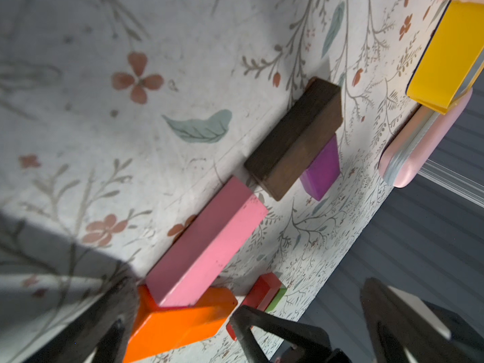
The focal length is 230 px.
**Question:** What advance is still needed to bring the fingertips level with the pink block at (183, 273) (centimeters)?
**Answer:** roughly 0.5 centimeters

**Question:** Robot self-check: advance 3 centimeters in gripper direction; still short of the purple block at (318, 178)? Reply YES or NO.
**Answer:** YES

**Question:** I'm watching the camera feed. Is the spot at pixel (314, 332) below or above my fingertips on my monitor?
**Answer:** below

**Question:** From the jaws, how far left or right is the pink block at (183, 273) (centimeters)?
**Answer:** 3.0 centimeters left

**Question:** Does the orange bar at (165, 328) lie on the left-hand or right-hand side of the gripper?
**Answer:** left

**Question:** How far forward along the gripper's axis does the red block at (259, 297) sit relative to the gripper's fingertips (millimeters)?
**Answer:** roughly 74 millimeters

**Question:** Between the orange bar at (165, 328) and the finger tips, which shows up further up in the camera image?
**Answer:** the finger tips

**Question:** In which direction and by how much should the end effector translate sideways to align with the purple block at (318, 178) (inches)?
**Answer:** 1.8 inches right

